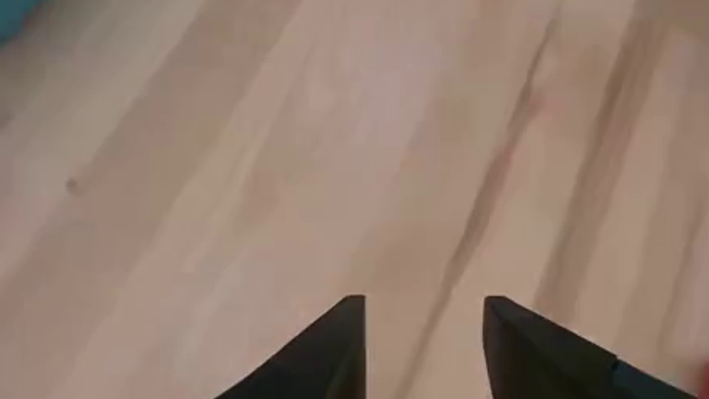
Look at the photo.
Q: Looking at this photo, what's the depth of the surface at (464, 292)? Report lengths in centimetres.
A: 25.8
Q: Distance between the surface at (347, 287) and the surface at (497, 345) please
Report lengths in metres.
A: 0.165
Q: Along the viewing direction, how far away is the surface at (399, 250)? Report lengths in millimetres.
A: 263
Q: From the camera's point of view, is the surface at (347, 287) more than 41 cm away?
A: no
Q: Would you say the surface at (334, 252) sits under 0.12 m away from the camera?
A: no
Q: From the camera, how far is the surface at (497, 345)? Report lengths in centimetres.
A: 9.2
